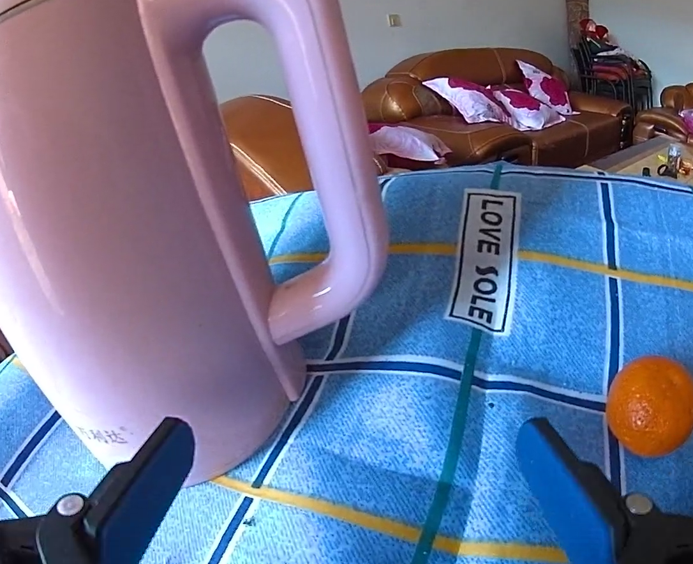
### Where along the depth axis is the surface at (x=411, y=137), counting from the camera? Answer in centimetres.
about 124.8cm

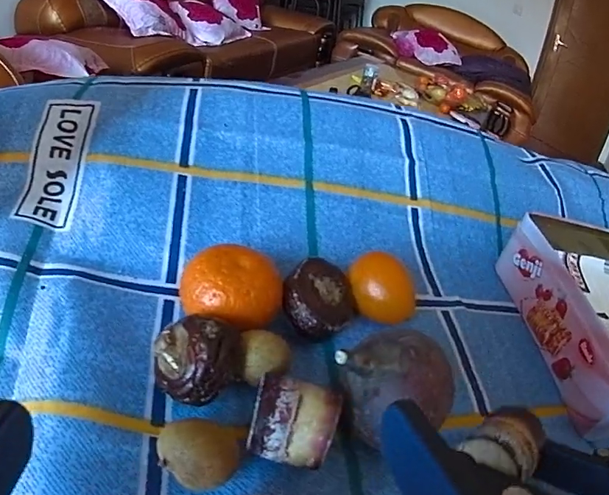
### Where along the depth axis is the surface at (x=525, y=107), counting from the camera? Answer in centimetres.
about 288.9cm

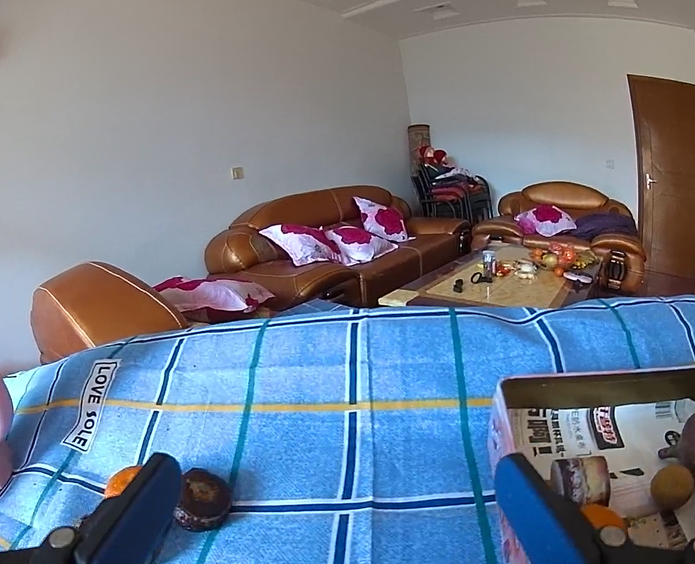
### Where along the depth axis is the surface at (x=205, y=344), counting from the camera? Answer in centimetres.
about 31.1cm

